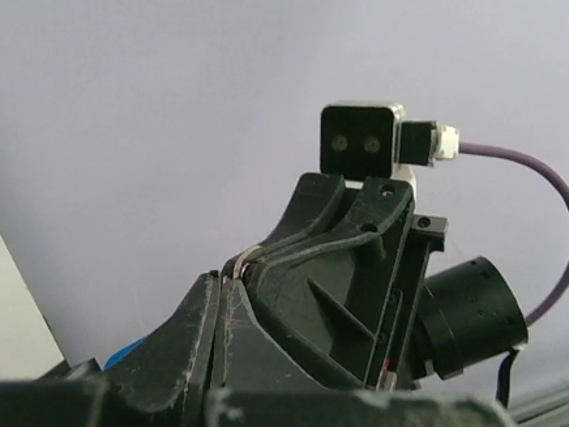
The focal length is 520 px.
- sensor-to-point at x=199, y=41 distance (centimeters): 68.9
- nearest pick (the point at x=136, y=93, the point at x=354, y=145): point at x=354, y=145
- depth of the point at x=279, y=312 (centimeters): 16.2
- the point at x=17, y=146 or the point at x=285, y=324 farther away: point at x=17, y=146
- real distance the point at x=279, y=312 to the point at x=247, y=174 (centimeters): 54.4
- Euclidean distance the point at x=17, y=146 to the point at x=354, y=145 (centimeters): 61.6
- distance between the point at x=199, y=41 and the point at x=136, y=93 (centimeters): 11.2
